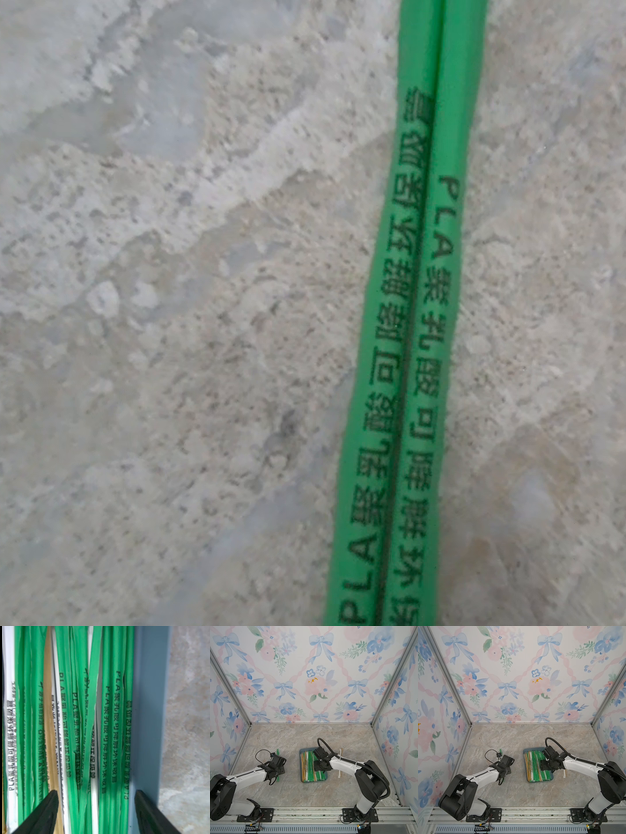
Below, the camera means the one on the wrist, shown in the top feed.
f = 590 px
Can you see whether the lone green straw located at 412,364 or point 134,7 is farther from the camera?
point 134,7
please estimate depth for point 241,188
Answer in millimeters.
119
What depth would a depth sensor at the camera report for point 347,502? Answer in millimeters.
101
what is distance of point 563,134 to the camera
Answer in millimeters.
109
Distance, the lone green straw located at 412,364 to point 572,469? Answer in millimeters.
35
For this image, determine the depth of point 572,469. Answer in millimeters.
99
